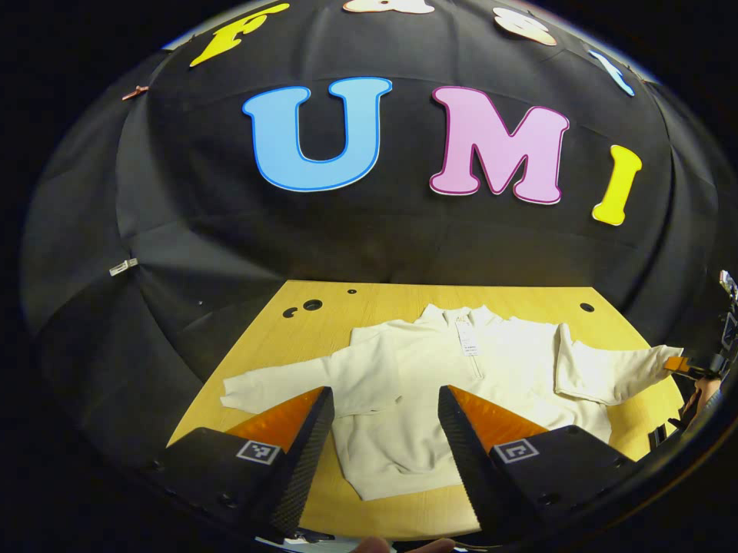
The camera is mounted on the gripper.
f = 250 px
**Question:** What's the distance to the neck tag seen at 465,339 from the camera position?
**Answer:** 49.7 cm.

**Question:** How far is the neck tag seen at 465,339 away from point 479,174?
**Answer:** 41.8 cm.

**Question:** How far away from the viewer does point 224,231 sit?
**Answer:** 62.1 cm.

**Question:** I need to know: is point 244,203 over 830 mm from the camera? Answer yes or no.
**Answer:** No.

